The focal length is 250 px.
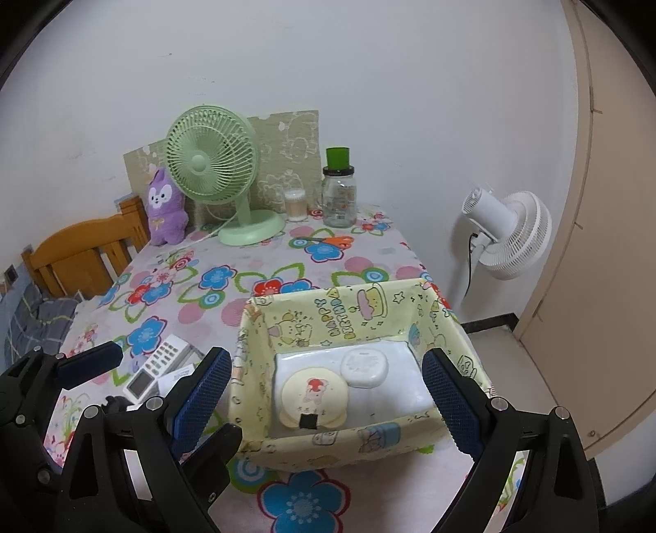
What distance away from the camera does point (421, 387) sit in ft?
0.826

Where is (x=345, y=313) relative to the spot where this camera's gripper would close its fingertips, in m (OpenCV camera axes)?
(0.019, -0.001, 0.142)

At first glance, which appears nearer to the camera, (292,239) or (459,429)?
(459,429)

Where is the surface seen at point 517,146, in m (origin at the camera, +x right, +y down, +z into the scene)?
(0.658, -0.463, 0.587)

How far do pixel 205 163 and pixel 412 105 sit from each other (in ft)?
1.786

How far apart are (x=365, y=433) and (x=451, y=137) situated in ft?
2.519

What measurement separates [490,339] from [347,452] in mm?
1349

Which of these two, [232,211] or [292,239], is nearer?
[292,239]

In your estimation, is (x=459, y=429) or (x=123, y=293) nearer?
(x=459, y=429)

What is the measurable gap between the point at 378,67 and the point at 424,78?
135mm

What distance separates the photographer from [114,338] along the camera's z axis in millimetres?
326

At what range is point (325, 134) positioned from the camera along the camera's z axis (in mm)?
582

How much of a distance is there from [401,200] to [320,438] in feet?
2.300

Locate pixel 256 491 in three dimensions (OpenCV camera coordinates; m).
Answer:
(-0.067, 0.202, 0.173)

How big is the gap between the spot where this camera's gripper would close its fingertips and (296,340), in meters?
0.161

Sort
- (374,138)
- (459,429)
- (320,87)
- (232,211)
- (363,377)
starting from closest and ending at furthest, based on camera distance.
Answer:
(459,429) < (363,377) < (320,87) < (374,138) < (232,211)

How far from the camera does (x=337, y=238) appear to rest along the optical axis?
549 mm

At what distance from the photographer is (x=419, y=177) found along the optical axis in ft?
2.188

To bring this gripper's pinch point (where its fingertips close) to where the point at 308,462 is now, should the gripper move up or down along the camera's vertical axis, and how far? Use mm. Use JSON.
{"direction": "down", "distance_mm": 88}

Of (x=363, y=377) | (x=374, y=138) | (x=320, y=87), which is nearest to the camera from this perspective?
(x=363, y=377)

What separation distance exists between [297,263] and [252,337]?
262 millimetres

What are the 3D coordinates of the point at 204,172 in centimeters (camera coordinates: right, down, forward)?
(-23.2, -20.6, 41.0)

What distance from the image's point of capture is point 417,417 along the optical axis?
0.145 metres

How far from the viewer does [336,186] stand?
536 mm

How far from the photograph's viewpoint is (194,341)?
1.084 ft

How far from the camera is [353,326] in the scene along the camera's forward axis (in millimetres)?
281

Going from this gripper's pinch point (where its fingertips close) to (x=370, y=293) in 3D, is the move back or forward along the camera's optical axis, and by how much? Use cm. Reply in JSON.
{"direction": "forward", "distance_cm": 13.3}
